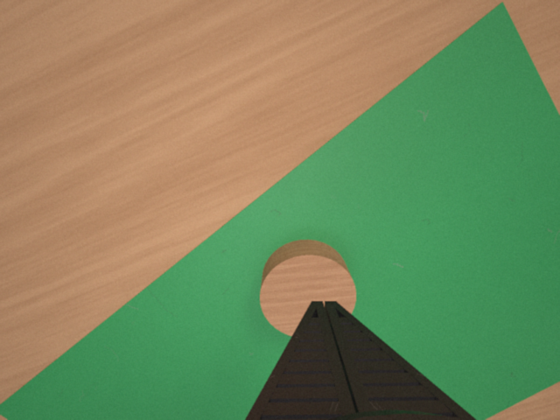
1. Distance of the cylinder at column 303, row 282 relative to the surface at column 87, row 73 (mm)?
Roughly 152 mm.
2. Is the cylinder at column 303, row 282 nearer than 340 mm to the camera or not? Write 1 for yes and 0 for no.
1
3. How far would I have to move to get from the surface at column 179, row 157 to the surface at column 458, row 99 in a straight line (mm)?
Roughly 147 mm.
